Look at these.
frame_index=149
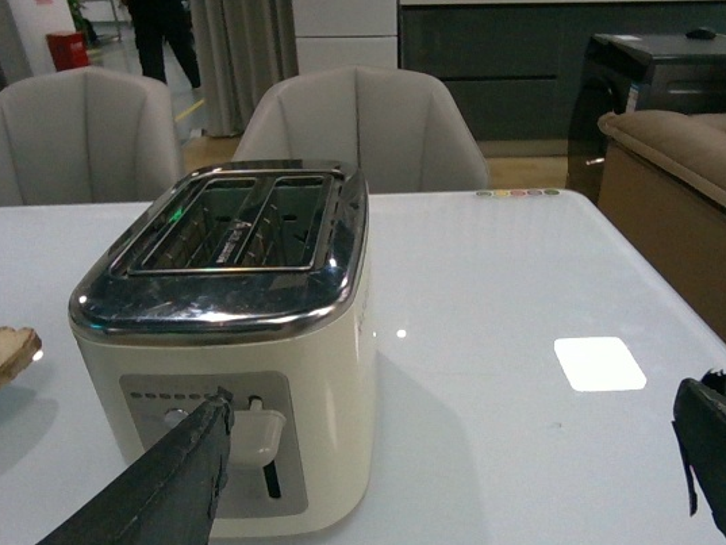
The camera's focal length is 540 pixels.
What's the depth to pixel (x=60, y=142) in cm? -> 106.5 cm
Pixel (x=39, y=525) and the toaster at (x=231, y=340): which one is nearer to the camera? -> The toaster at (x=231, y=340)
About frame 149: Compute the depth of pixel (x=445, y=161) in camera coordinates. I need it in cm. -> 99.8 cm
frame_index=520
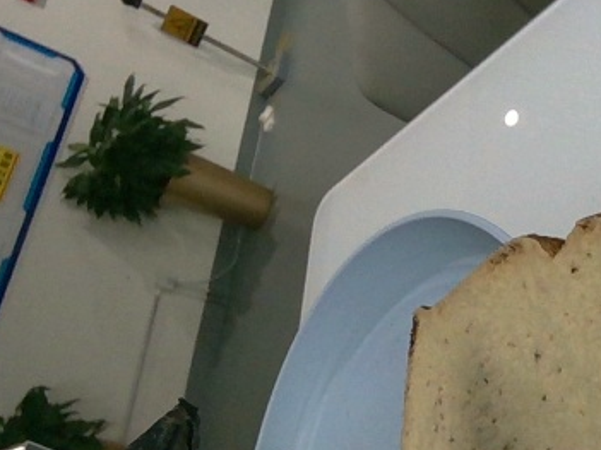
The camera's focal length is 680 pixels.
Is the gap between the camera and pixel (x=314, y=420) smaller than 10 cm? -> No
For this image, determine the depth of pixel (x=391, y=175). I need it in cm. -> 88.7 cm
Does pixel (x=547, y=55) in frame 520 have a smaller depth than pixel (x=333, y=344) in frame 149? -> No
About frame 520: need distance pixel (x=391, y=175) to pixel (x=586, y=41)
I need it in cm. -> 31.6 cm
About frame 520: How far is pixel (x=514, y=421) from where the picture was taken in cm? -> 12.6 cm
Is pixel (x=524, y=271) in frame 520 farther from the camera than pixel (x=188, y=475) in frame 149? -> Yes
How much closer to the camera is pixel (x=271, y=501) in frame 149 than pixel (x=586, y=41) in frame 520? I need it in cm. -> 32.8 cm
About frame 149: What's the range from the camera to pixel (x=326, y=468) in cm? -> 31.0 cm
